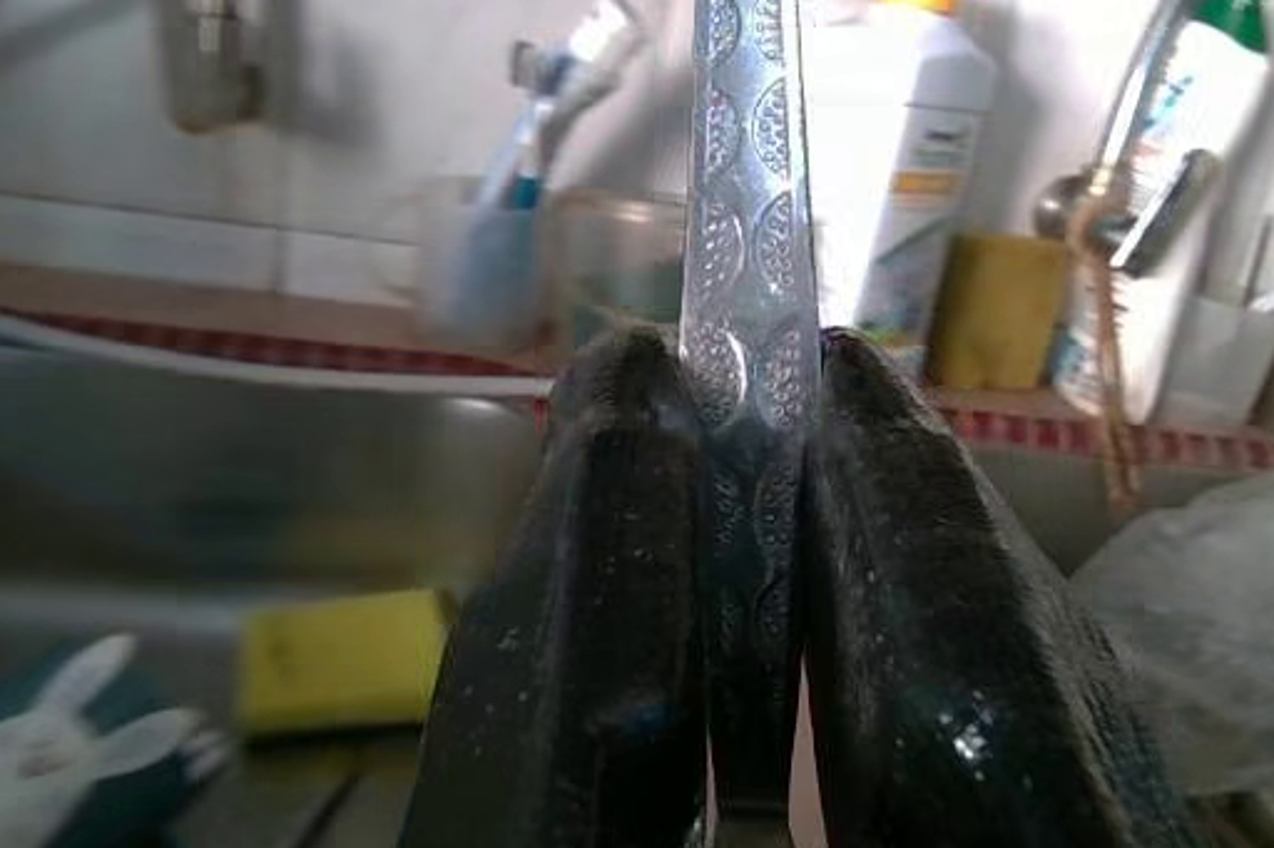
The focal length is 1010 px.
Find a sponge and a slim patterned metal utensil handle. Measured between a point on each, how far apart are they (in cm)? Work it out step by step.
Sponge: pixel (337, 665), depth: about 46.3 cm
Slim patterned metal utensil handle: pixel (750, 331), depth: about 9.5 cm
Difference in the image plane: about 22.9 cm
Depth difference = 46.3 - 9.5 = 36.8 cm
Total distance = sqrt(difference in the image plane^2 + depth difference^2) = sqrt(22.9^2 + 36.8^2) = 43.3 cm
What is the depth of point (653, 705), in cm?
5.6
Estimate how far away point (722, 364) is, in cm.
9.3
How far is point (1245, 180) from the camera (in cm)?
59.8
